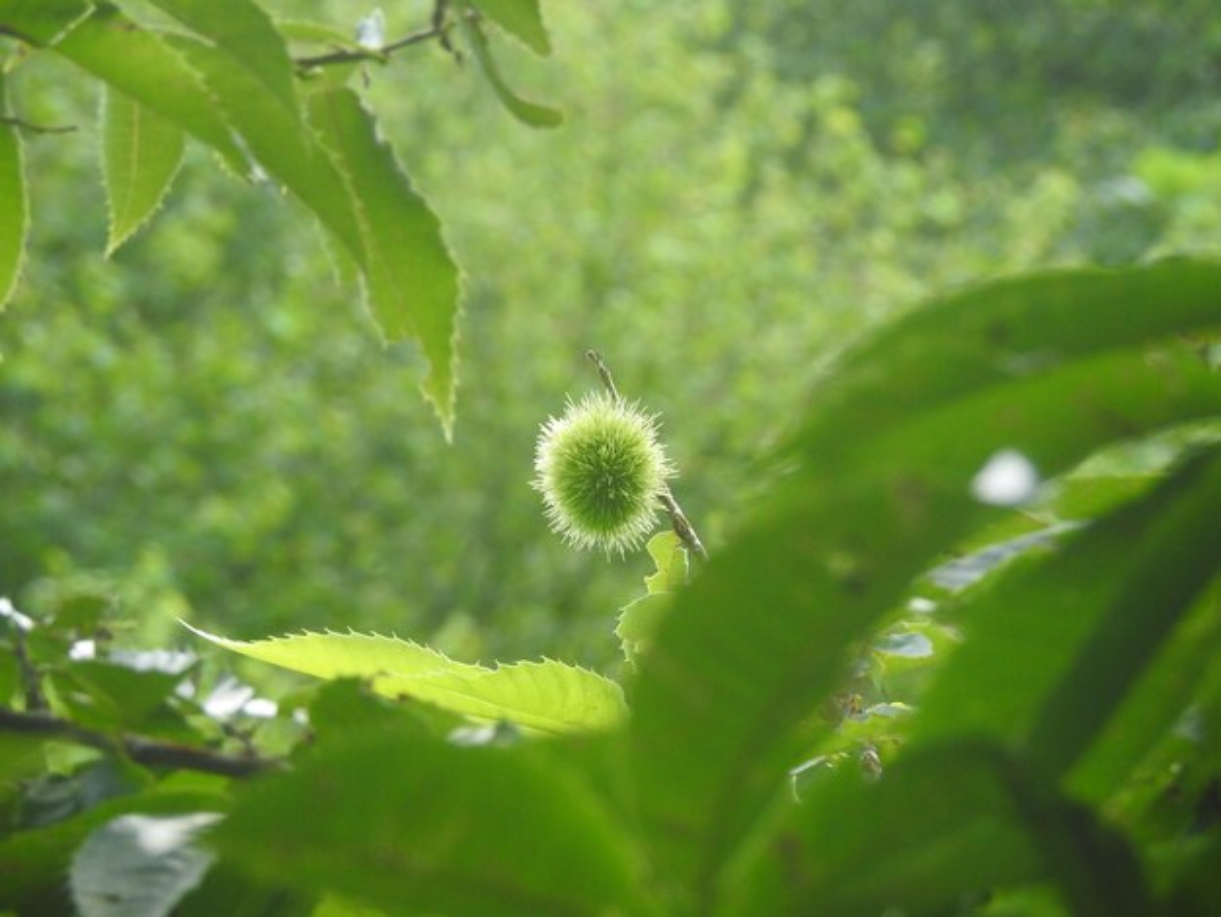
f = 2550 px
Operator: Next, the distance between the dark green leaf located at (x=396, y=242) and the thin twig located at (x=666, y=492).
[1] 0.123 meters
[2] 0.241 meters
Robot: [1] 0.123 meters
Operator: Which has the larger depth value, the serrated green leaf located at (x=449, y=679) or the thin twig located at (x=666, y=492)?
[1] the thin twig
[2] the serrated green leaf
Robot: [1] the thin twig
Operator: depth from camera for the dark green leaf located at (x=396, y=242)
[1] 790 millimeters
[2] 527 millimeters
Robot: [1] 790 millimeters
